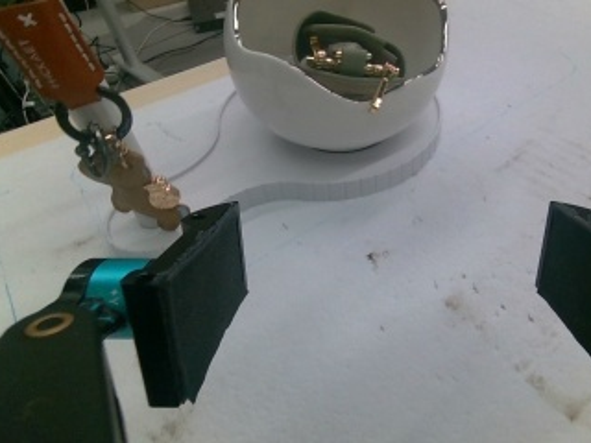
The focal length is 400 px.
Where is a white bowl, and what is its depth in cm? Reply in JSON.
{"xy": [322, 120], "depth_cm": 22.1}
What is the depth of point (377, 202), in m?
0.256
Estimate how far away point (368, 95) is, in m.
0.211
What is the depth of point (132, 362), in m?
0.190
